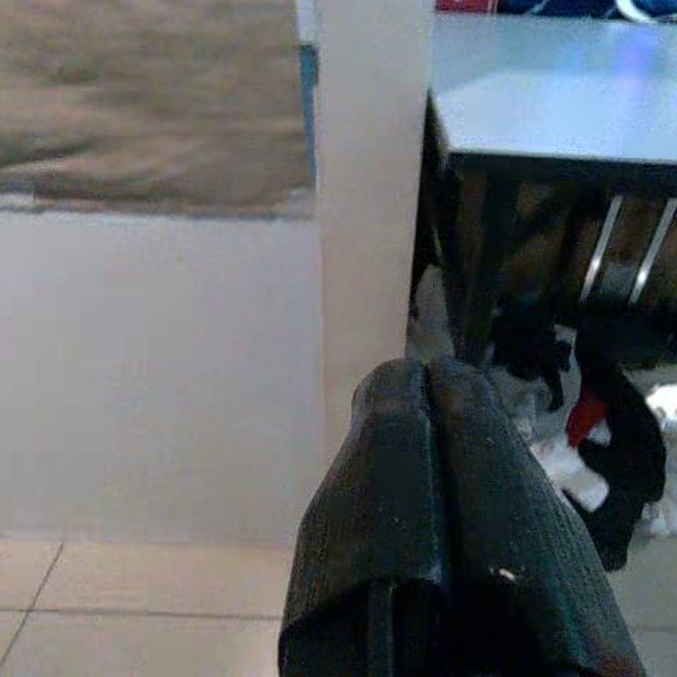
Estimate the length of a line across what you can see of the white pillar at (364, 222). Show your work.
Real span ≈ 9.1 cm
Edge pixels: (320, 222), (414, 223)
Span in pixels = √((414 - 320)² + (223 - 222)²) = 94 px
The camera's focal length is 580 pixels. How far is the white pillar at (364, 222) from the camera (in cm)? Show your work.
Distance = focal length · real span / span in pixels = 580 · 9.1 / 94 = 56.1 cm
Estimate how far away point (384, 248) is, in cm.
57.7
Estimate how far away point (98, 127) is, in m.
0.492
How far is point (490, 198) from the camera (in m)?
0.468
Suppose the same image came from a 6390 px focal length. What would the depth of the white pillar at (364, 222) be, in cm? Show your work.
Distance = focal length · real span / span in pixels = 6390 · 9.1 / 94 = 618.6 cm
